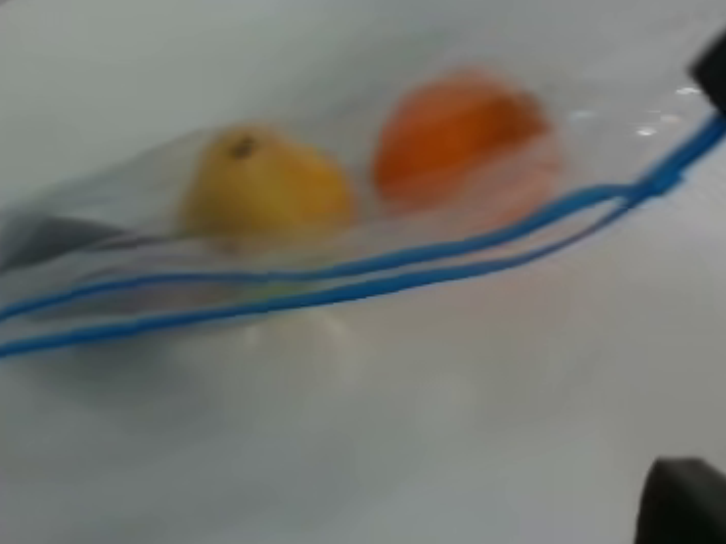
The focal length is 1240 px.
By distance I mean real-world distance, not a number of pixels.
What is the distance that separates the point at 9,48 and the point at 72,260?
15.7 cm

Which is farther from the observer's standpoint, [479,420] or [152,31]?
[152,31]

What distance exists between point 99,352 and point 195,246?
0.064m

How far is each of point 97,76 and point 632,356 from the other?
0.286 m

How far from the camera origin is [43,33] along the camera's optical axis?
0.617 metres

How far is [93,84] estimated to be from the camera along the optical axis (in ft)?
1.945

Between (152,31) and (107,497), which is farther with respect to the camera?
(152,31)

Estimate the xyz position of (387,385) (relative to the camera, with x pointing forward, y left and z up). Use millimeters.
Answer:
(473, -9, -43)

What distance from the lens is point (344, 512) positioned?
43.9 cm

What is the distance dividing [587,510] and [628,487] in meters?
0.019

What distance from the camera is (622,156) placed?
1.891 feet

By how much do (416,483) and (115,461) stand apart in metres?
0.108

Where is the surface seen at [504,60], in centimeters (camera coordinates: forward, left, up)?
(61.7, -6.9, 10.4)

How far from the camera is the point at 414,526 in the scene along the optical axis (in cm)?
43.7

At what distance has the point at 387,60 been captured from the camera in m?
0.616

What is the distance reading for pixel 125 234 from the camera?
0.518 metres

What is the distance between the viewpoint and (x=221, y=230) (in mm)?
508

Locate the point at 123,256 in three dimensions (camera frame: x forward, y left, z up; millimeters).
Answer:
(509, 99, 6)

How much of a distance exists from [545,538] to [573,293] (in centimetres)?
11.4

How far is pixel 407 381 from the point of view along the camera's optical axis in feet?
1.559
